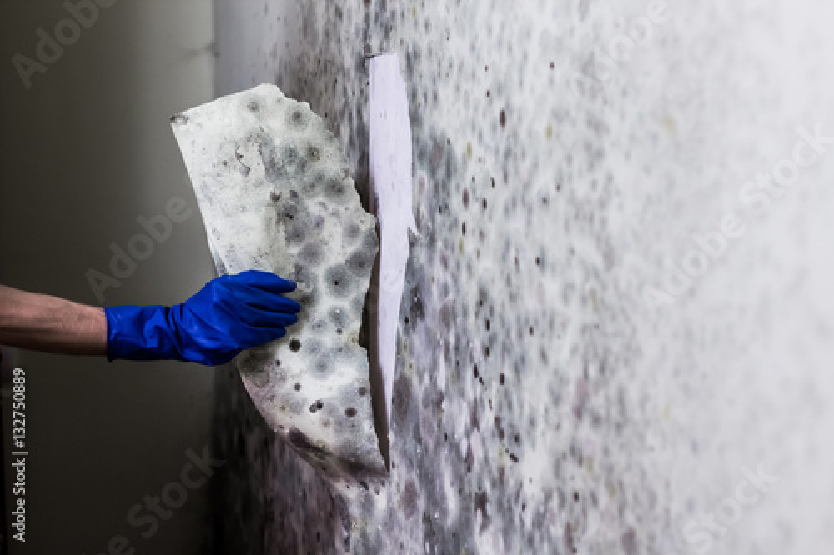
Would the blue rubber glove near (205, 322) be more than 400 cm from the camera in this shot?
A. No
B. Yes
A
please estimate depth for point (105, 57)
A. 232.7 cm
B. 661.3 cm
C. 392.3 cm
A
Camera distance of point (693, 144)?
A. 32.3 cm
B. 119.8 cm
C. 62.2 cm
B
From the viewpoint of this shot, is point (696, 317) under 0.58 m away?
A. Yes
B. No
B
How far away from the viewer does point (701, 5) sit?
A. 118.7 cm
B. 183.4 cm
A
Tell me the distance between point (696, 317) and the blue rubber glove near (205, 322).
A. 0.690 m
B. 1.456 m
A
